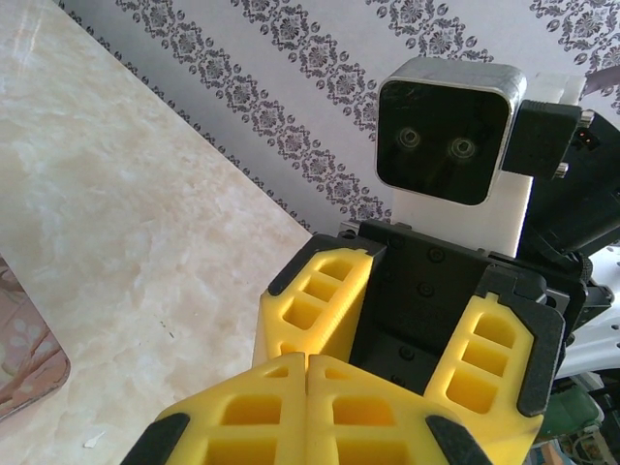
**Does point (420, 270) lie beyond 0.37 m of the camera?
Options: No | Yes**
No

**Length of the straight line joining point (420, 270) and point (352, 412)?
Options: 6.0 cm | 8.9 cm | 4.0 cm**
8.9 cm

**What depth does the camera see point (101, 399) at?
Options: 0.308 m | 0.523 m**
0.308 m

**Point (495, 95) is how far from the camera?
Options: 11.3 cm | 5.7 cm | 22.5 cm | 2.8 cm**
11.3 cm

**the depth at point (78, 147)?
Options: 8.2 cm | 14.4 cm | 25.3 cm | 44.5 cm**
44.5 cm

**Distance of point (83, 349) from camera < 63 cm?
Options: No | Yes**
Yes

